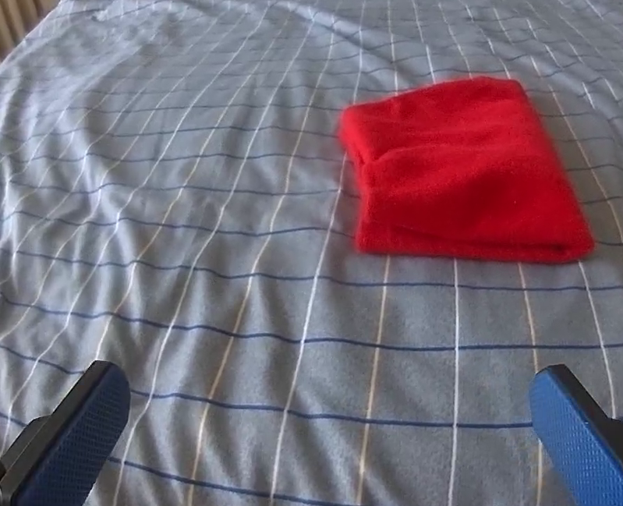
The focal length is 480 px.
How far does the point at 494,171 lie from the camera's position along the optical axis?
1.136ft

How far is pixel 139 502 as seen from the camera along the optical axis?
0.242m

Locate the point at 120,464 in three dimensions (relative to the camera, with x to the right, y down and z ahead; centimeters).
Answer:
(-11.6, 12.9, 25.6)

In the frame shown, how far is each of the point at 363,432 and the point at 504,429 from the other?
8.0cm

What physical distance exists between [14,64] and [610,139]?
40.47 inches

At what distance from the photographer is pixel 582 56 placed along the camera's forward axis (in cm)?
58.8

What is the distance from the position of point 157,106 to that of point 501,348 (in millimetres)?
494

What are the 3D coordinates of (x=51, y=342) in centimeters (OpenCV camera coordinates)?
(-19.8, 7.0, 32.5)

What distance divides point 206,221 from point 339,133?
17.5 cm

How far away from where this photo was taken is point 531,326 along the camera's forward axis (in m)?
0.288

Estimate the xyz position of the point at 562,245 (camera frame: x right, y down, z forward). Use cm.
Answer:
(18.8, -0.4, 32.6)

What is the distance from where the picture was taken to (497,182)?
341 mm

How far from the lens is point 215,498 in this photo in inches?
9.58

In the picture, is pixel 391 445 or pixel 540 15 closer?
pixel 391 445

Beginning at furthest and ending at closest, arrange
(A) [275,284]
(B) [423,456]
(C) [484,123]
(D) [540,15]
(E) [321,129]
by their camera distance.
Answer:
(D) [540,15]
(E) [321,129]
(C) [484,123]
(A) [275,284]
(B) [423,456]

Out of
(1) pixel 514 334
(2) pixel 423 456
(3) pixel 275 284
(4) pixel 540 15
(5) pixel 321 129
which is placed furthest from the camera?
(4) pixel 540 15

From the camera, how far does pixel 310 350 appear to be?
30.0 centimetres

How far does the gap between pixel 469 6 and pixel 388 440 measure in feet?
2.683

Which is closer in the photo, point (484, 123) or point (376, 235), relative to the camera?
point (376, 235)

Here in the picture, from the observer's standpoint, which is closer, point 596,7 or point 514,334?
point 514,334

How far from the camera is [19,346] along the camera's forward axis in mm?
318

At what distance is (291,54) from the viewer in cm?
66.5

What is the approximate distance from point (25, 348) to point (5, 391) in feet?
0.139
